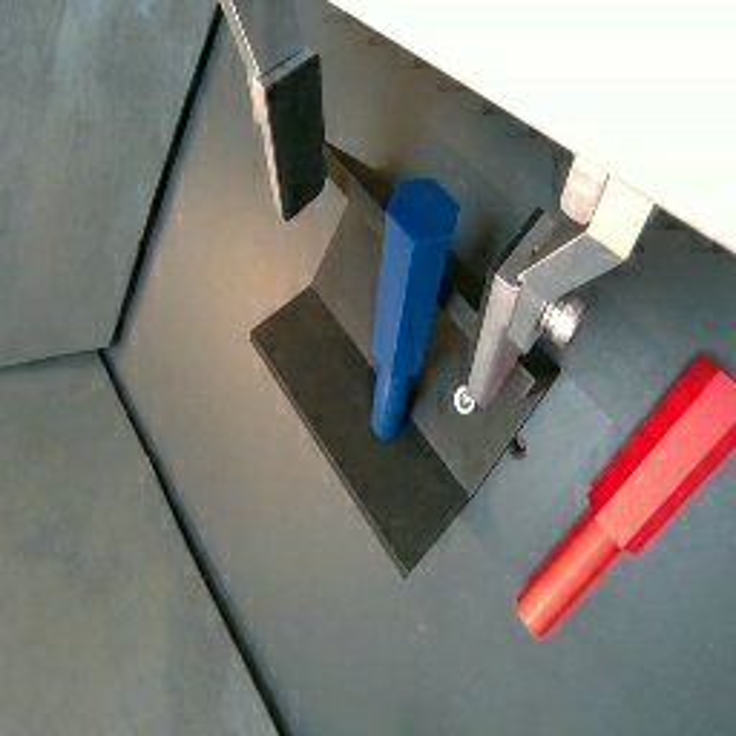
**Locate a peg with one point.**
(409, 306)

